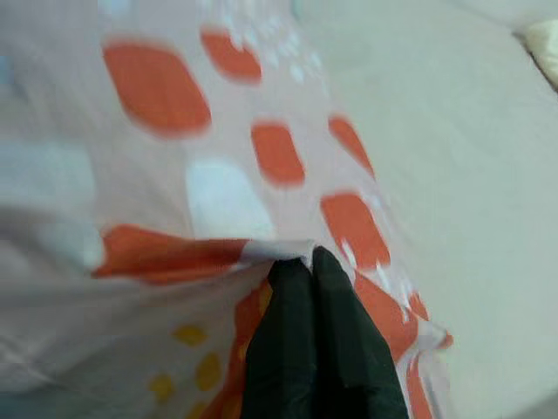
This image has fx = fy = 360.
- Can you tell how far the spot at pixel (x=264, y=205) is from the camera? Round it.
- The camera is 16 centimeters from the spot at pixel (x=264, y=205).
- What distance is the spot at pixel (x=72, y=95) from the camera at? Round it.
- 15 centimeters from the camera.
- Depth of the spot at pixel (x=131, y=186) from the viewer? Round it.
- Maybe 14 centimeters.
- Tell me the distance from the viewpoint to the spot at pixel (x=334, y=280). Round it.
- Somewhere near 8 centimeters.
